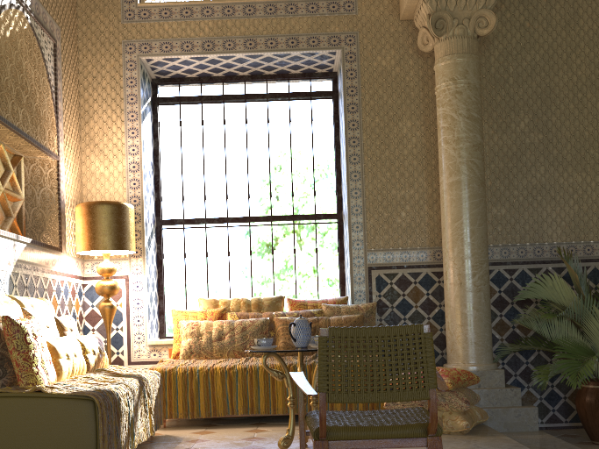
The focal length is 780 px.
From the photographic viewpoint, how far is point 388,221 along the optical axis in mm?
10775

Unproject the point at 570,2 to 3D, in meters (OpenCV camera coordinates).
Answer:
(3.75, -3.06, 11.18)

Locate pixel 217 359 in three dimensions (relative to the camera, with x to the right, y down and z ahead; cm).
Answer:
(-103, 170, 965)

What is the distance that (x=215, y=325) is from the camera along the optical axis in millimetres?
9857

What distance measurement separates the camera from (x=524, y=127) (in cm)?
1094

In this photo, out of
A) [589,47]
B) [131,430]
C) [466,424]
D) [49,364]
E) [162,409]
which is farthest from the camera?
[589,47]

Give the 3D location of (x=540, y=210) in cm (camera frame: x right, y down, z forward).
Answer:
(332, -19, 1081)

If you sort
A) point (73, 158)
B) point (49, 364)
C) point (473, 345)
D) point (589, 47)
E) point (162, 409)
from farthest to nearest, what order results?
point (589, 47), point (73, 158), point (473, 345), point (162, 409), point (49, 364)

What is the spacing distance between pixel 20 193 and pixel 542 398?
7.26 m

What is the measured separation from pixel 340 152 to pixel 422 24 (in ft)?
7.23

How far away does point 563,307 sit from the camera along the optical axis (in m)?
9.81

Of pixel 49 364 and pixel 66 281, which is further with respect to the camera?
pixel 66 281

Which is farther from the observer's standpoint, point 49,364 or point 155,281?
point 155,281

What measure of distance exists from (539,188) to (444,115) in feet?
6.10

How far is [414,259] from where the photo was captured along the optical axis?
10710 mm

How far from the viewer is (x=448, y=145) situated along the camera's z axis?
10041mm

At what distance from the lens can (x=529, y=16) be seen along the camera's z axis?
11136 millimetres

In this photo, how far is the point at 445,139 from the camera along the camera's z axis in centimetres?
1008

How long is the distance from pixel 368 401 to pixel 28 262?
17.7 feet

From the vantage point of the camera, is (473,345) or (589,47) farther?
(589,47)

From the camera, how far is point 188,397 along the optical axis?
29.9 ft

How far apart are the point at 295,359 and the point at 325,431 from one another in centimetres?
532

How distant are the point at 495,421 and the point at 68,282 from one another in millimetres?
5591
